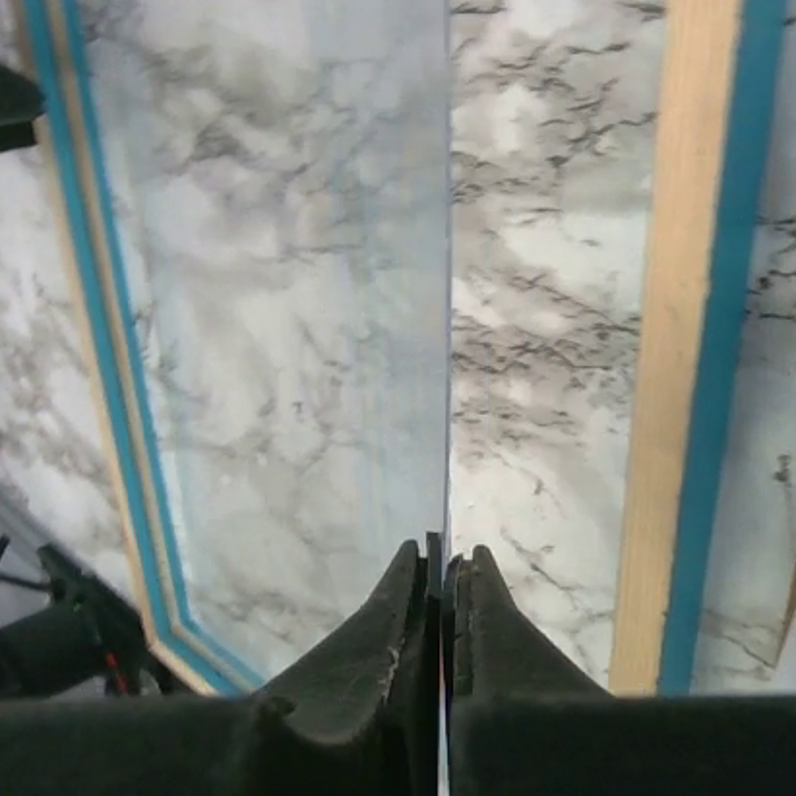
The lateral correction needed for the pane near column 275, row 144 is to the left.
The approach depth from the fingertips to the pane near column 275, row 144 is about 0.17 metres.
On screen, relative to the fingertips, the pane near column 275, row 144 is higher.
